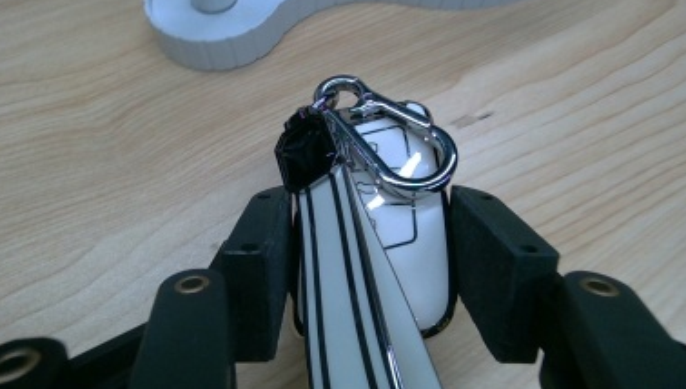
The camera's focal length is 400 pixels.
Of the silver carabiner at (392,140) and the white tag at (374,277), the one with the larger depth is the silver carabiner.
The estimated depth of the spot at pixel (309,200) from the camera is 10.2 cm.
Seen from the camera, of the spot at pixel (48,162) and the spot at pixel (173,55) the further one is the spot at pixel (173,55).
The depth of the spot at pixel (320,140) is 12.1 cm.
Along the camera's viewing axis, the spot at pixel (109,139) is 16.4 cm out.
From the camera, the spot at pixel (24,213) is more distant than the spot at pixel (365,331) by 5.7 cm.
The Euclidean distance from the white tag at (374,277) to the silver carabiner at (392,140) measures 6.3 cm.
